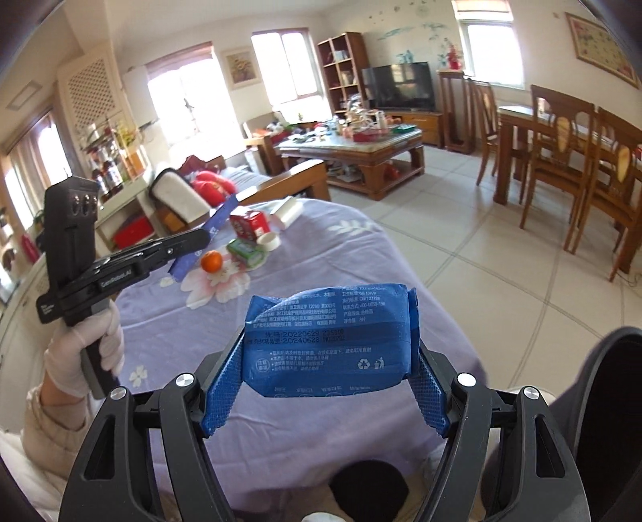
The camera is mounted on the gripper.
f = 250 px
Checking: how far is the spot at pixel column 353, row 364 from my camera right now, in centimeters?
9.4 cm.
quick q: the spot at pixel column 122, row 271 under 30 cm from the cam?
Yes.
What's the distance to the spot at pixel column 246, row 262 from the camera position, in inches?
14.7 in.
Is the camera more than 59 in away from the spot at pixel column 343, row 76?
Yes.
